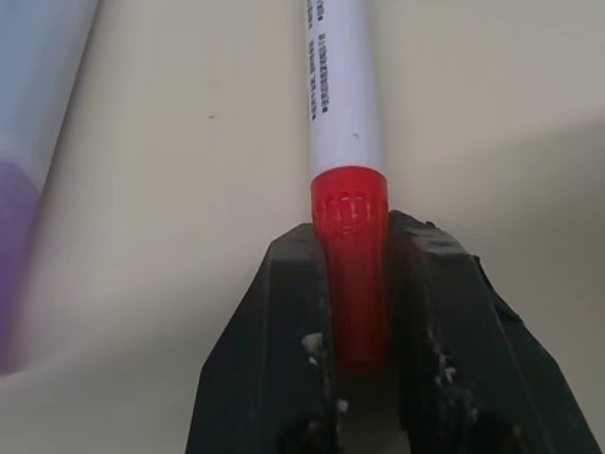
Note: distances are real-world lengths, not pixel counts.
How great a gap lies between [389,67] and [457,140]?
0.02m

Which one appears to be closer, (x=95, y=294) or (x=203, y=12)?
(x=95, y=294)

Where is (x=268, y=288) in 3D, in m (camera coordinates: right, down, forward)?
(-0.004, 0.008, 0.074)

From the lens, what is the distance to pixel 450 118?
118mm

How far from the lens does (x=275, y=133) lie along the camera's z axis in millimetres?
118

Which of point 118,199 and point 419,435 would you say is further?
point 118,199

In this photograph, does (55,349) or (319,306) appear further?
(55,349)

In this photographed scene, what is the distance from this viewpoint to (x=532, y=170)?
0.367 ft

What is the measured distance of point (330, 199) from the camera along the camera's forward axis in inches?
3.89

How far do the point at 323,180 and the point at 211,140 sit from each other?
0.03 m

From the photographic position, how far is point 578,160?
0.11 meters

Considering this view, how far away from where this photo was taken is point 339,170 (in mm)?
101

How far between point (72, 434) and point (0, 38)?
0.264 feet

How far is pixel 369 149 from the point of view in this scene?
10.4 cm

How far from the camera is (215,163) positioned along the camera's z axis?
0.380 ft

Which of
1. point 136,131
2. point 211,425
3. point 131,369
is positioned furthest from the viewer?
point 136,131

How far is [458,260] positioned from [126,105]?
3.30 inches

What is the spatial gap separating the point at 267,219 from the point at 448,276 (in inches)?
1.67

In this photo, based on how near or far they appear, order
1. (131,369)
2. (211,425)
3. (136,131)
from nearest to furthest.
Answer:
(211,425) < (131,369) < (136,131)

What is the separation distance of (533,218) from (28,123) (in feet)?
0.32

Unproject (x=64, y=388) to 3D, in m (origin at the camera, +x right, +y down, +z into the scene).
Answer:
(-0.039, 0.026, 0.095)

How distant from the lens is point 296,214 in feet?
0.35

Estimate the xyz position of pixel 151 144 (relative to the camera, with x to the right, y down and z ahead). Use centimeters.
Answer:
(-3.2, -1.7, 12.0)
